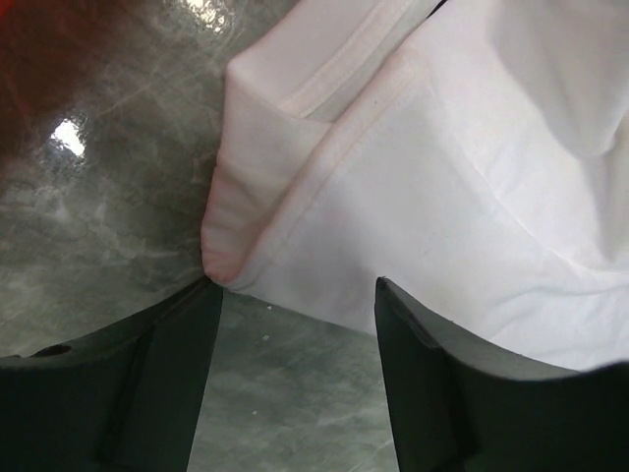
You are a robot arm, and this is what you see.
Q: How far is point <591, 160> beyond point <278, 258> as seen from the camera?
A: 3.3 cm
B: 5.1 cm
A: A
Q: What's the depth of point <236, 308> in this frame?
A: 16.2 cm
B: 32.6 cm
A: A
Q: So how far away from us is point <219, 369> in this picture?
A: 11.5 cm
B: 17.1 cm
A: B
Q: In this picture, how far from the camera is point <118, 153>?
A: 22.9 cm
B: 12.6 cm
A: B
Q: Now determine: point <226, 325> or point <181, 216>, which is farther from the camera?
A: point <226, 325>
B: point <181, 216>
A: A
